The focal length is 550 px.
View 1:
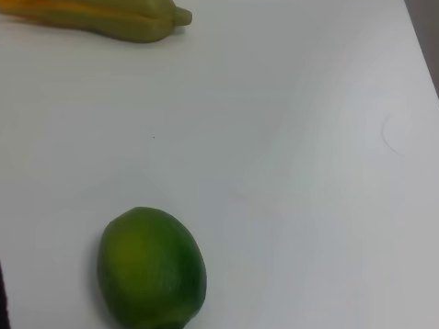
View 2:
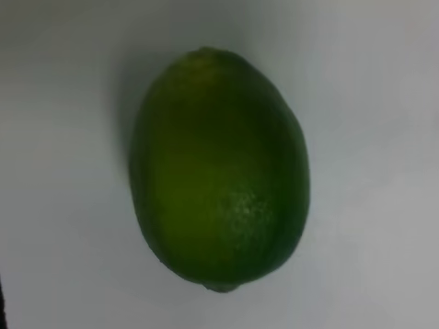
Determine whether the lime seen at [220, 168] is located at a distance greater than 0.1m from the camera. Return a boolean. True
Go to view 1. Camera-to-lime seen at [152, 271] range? 0.320m
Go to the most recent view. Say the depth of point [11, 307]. 0.222m
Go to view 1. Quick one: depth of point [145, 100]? 0.459m
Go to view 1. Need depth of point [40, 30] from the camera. 0.507m
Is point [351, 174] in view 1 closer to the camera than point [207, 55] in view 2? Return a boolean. False
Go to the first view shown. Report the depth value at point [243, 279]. 0.364m
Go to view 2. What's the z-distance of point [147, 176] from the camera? 0.171m
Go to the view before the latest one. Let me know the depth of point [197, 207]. 0.397m
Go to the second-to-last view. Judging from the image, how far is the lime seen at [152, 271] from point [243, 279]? 0.071m
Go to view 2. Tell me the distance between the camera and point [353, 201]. 0.210m
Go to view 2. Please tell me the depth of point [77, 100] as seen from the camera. 0.201m
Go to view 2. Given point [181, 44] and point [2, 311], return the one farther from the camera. Point [181, 44]
